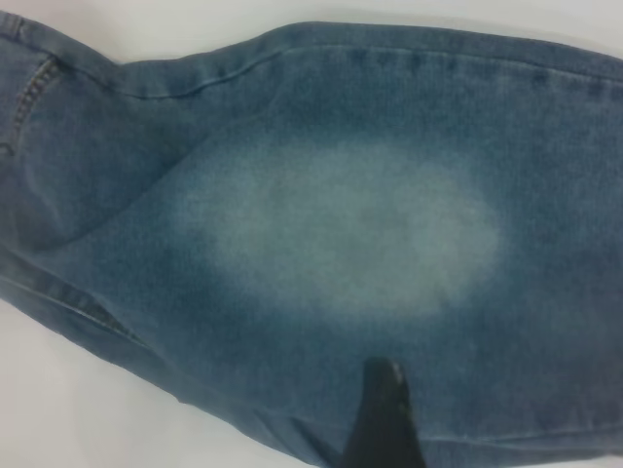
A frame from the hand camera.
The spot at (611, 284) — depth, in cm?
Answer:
28.3 cm.
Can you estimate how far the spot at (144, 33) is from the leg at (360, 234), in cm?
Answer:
20.1 cm.
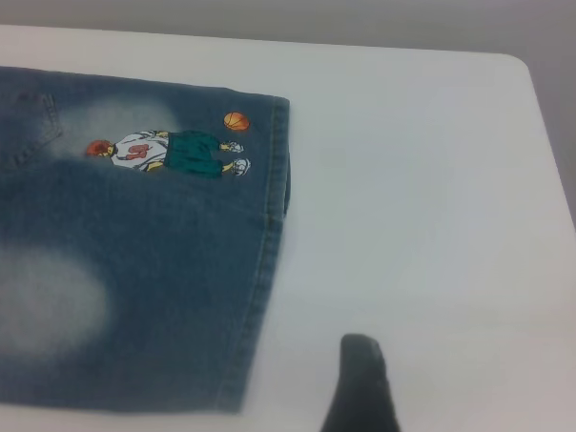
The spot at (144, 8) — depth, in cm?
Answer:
81.3 cm.
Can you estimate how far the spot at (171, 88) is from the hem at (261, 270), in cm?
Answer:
27.6 cm.
